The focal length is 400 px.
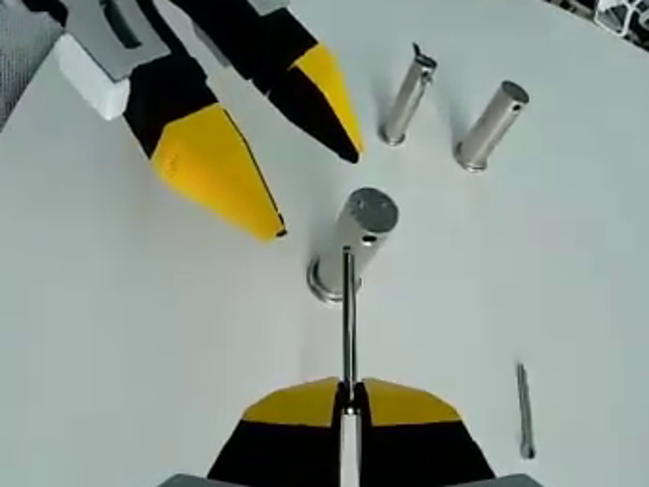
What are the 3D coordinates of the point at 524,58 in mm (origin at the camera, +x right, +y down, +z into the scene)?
(215, -193, 358)

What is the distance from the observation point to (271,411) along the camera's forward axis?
0.297 ft

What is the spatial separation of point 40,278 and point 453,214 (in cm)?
23.1

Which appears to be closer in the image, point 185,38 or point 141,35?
point 141,35

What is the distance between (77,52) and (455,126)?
247 millimetres

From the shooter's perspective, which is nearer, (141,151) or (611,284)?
(141,151)

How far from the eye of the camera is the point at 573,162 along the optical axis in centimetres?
28.7

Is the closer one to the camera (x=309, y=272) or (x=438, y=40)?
(x=309, y=272)

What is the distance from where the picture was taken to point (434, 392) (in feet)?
0.586

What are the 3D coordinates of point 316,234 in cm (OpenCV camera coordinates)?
(-0.4, -0.4, 20.7)

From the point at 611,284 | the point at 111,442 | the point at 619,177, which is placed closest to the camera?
the point at 111,442

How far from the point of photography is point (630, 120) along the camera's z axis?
361mm

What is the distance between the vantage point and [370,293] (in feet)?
0.646

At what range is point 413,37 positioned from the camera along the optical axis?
1.061 feet

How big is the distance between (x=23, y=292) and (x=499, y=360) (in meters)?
0.244

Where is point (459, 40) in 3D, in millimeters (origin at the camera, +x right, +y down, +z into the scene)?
(132, -195, 340)

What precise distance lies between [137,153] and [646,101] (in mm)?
618

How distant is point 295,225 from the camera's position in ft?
0.680

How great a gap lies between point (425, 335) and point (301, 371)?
6.4 centimetres

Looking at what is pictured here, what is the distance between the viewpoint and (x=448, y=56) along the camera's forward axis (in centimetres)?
31.9

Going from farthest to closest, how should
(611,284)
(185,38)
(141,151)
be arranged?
(185,38) → (611,284) → (141,151)

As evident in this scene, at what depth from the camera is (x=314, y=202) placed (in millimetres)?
217

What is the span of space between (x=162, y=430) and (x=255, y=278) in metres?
0.084
